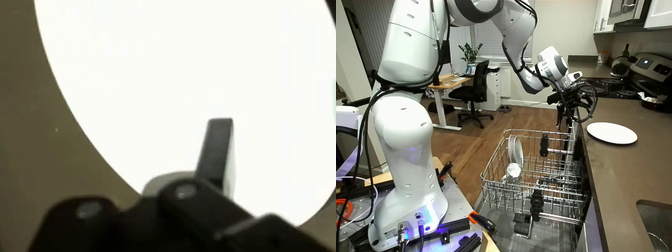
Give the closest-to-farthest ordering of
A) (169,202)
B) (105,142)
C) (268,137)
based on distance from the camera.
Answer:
1. (169,202)
2. (268,137)
3. (105,142)

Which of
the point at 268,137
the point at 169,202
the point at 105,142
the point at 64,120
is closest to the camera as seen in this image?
the point at 169,202

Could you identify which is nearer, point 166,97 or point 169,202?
point 169,202

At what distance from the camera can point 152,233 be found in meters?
0.116

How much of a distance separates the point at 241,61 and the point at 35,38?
0.185m

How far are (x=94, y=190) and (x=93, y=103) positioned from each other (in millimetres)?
109

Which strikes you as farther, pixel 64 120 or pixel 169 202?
pixel 64 120

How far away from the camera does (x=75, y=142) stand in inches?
16.38

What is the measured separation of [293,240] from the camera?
0.299ft

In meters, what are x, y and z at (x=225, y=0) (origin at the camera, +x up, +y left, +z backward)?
(0.056, -0.025, -0.241)

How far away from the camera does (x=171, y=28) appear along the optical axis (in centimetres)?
27.3

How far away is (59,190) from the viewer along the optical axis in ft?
1.535

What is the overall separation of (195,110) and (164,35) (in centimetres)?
4.2

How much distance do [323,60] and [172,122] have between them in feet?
0.360

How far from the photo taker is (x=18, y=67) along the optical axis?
0.423 meters

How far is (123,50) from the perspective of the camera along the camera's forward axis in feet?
0.997

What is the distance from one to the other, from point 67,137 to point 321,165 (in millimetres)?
225

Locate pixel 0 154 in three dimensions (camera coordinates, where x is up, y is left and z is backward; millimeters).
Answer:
(-23, 139, -511)

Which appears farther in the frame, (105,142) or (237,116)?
(105,142)

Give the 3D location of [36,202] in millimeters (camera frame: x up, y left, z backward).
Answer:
(-64, 108, -506)

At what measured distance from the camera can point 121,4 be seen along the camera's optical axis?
0.288 m

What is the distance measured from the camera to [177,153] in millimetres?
313

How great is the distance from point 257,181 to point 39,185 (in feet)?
0.842
